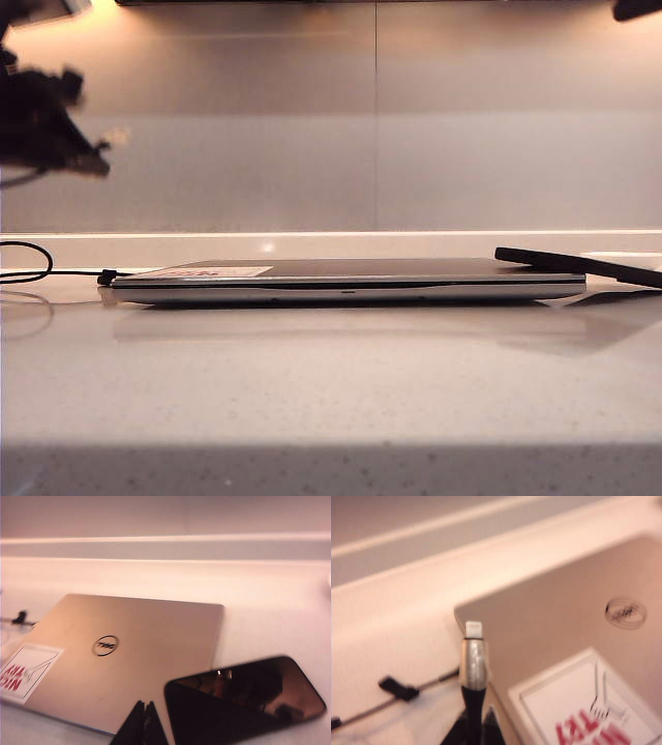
For this image, determine the depth of the white-and-red sticker at <26, 670>. Report lengths in centimeters. 35.4
What's the camera's distance to the phone at <243, 698>? Report lengths in centimeters. 26.9
Point <133, 655> — depth? Report lengths in centimeters. 33.5
What's farther from the viewpoint: point <318, 568> or point <281, 677>? point <318, 568>
